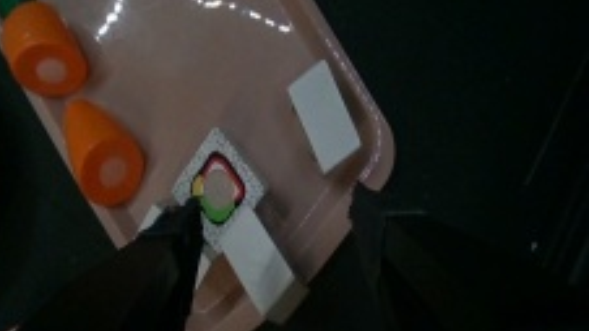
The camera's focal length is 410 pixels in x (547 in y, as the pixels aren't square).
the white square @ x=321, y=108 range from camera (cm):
19.5
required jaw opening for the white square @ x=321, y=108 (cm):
2.0
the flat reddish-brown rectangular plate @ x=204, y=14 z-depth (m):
0.238
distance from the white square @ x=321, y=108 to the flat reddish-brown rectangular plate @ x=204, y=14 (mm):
87
